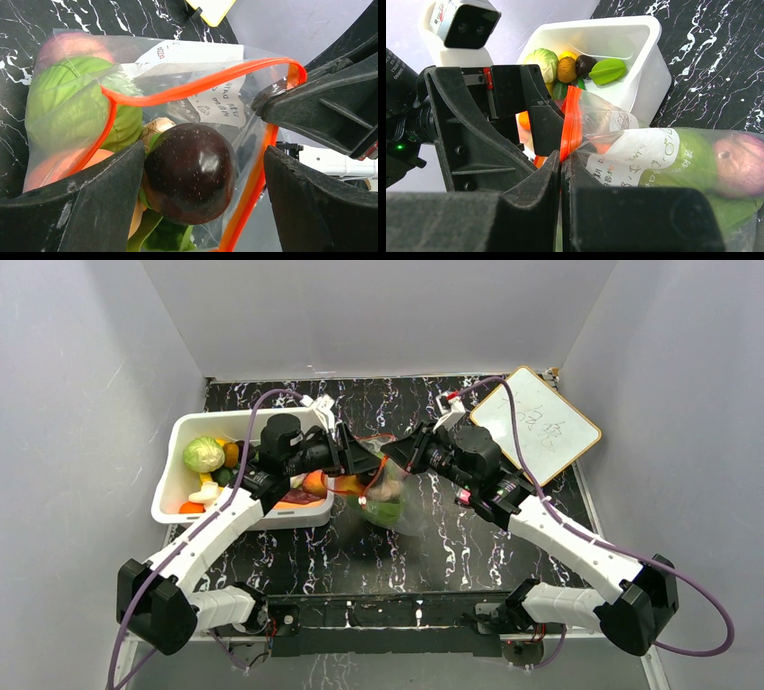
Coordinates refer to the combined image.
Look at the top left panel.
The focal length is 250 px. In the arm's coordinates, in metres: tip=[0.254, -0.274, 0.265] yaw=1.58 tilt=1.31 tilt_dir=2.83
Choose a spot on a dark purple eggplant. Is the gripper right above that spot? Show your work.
Dark purple eggplant: at (191, 173)
Going straight down, the gripper lands at: (202, 148)
Error right in the picture ≈ -0.014 m
Error up in the picture ≈ -0.016 m
Picture right, in the arm's axes = (cos(yaw), sin(yaw)) = (cos(1.58), sin(1.58)) = (-0.009, 1.000)
Picture up, in the arm's axes = (-sin(yaw), cos(yaw)) = (-1.000, -0.009)
Move = error right × picture right + error up × picture up = -0.014 × (-0.009, 1.000) + (-0.016) × (-1.000, -0.009) = (0.016, -0.014) m
Goal = tip + move = (0.254, -0.274) + (0.016, -0.014) = (0.270, -0.288) m
Distance to move = √(0.016² + (-0.014)²) = 0.021 m
Lined up (within 0.02 m)? 0.021 ≥ 0.02, so no
